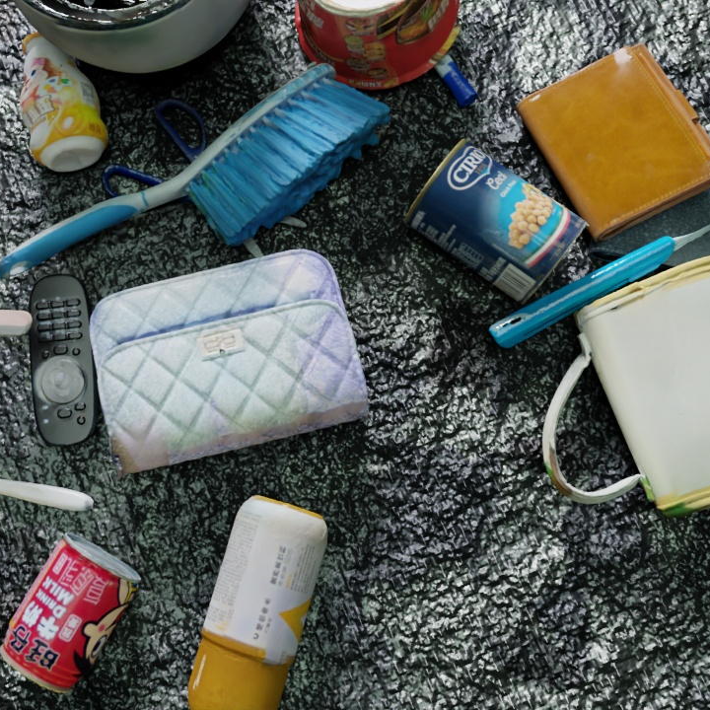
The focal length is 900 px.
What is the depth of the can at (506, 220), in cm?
67.4
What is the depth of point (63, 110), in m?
0.696
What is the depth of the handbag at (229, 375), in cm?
67.1
